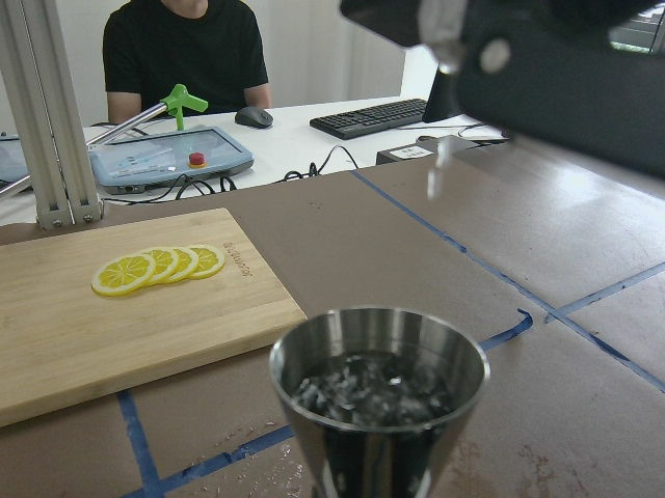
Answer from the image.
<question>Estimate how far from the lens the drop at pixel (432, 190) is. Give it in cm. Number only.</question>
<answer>72.9</answer>
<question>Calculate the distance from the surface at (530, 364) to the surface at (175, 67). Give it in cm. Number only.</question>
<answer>131.2</answer>
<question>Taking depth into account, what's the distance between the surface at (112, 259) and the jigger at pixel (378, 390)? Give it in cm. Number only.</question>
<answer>42.4</answer>
